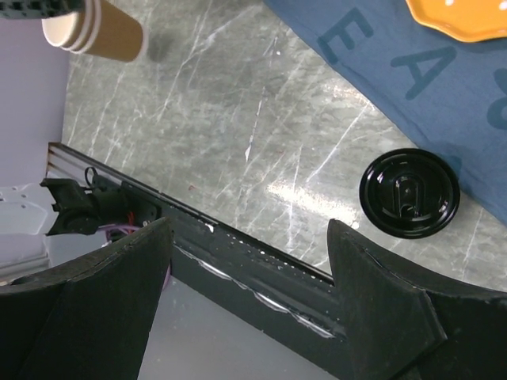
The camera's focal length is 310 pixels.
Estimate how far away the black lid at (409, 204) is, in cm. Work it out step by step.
Physical span ≈ 8.9 cm
Endpoints: (409, 149), (409, 238)
Span in pixels = 238 − 149 = 89 px
Depth = focal length × physical span / span in pixels = 310 × 8.9 / 89 = 31.0 cm
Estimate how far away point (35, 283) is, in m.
0.072
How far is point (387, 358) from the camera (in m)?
0.078
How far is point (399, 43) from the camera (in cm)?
33.3
